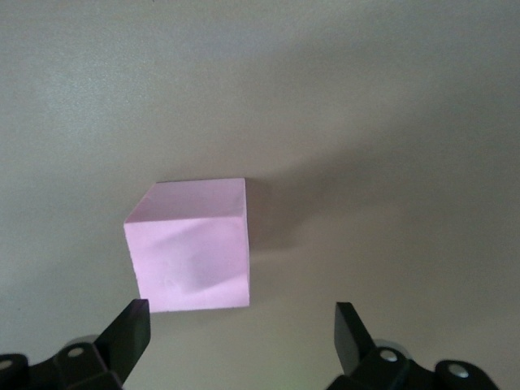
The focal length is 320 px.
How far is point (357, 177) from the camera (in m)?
0.216
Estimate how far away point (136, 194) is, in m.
0.217
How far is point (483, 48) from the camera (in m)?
0.187
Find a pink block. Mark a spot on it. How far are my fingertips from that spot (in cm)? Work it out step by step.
Where the fingertips would meet: at (242, 317), depth ≈ 16.4 cm
Pink block: at (189, 246), depth ≈ 16.3 cm
Forward = object depth − fingertip depth = 16.3 − 16.4 = -0.1 cm
Right of the fingertips ≈ -2.7 cm
Down from the fingertips ≈ -3.7 cm
Distance = √(forward² + right² + down²) = √((-0.1)² + (-2.7)² + (-3.7)²) = 4.6 cm
